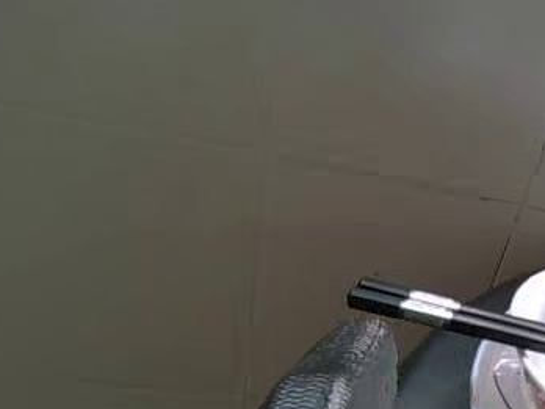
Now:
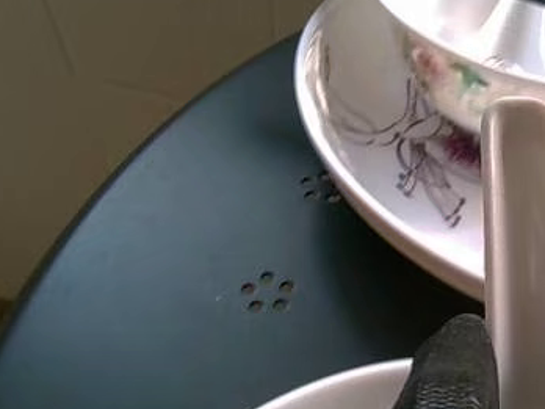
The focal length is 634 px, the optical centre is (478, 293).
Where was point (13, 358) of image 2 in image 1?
out of view
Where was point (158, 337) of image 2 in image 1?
out of view
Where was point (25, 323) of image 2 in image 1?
out of view
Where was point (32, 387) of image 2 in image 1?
out of view
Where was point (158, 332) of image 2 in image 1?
out of view
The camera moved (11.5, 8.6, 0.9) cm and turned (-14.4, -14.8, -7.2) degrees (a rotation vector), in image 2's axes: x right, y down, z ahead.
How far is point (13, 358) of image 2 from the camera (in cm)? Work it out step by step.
In image 1: out of view, so can't triangulate
Depth by eye ≈ 16.7 cm
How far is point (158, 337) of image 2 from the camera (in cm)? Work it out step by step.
In image 1: out of view, so can't triangulate
Depth by eye ≈ 17.7 cm
